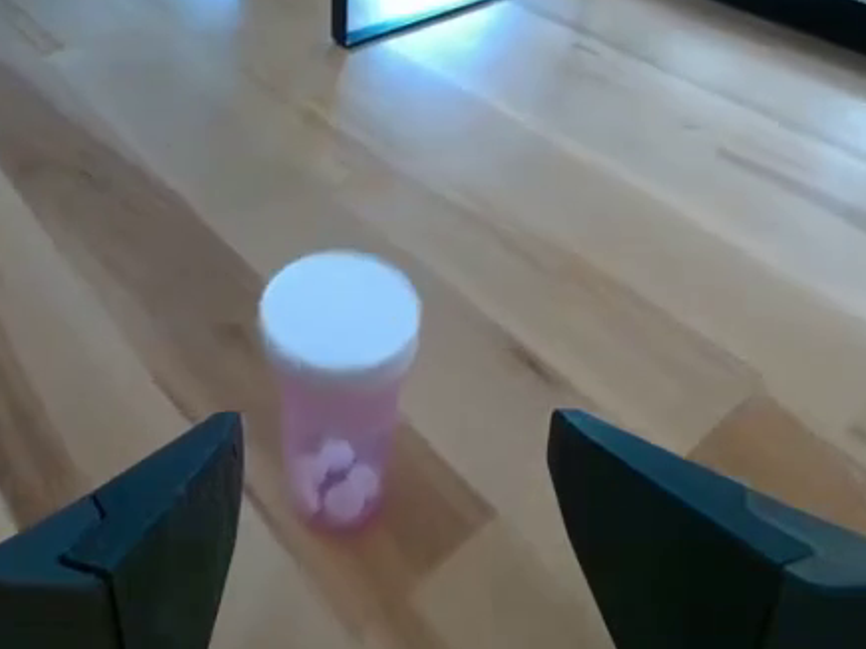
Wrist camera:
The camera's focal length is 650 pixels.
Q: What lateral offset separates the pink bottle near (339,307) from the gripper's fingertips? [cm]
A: 1.1 left
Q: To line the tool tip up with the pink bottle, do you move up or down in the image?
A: up
